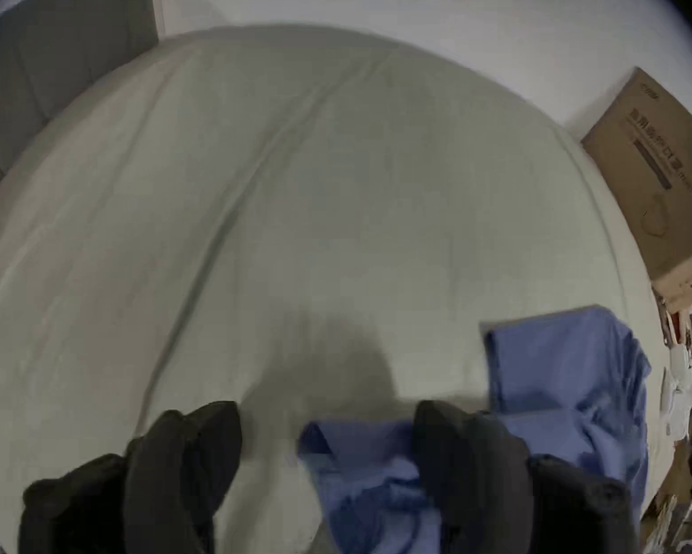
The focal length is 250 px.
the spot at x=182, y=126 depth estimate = 18.0 cm.
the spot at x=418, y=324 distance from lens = 13.7 cm.
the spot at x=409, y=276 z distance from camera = 15.0 cm.
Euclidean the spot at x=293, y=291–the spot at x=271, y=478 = 9.5 cm.
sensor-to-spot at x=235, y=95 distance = 21.4 cm.
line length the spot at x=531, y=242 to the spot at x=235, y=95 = 33.2 cm.
